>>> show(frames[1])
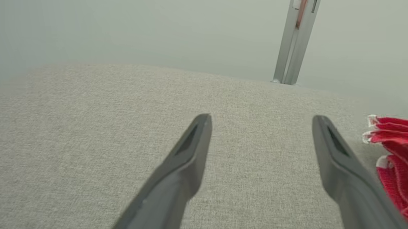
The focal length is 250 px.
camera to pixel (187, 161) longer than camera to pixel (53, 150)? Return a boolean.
false
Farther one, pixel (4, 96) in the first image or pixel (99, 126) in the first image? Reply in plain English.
Of pixel (4, 96) in the first image and pixel (99, 126) in the first image, the more remote from the camera is pixel (4, 96) in the first image.
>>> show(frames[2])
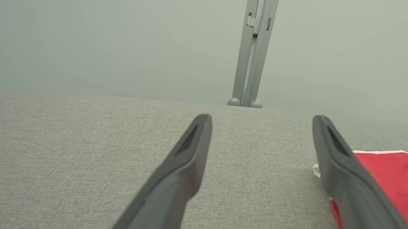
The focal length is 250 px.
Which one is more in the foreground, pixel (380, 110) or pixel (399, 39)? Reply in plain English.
Comparing pixel (380, 110) and pixel (399, 39), the smaller distance from the camera belongs to pixel (399, 39).
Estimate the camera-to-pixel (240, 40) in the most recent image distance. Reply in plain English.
The depth of pixel (240, 40) in the most recent image is 71.5 cm.
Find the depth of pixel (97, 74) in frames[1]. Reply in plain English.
The camera sees pixel (97, 74) in frames[1] at a depth of 44.0 cm.
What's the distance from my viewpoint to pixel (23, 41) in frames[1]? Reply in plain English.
The distance from the camera to pixel (23, 41) in frames[1] is 82.6 cm.
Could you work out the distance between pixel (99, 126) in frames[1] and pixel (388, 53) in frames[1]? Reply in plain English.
A string stretched from pixel (99, 126) in frames[1] to pixel (388, 53) in frames[1] would measure 81.7 cm.
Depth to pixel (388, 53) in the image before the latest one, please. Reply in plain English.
Seen from the camera, pixel (388, 53) in the image before the latest one lies at a depth of 69.3 cm.
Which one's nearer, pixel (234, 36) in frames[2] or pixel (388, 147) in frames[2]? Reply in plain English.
For pixel (234, 36) in frames[2] versus pixel (388, 147) in frames[2], closer to the camera is pixel (388, 147) in frames[2].
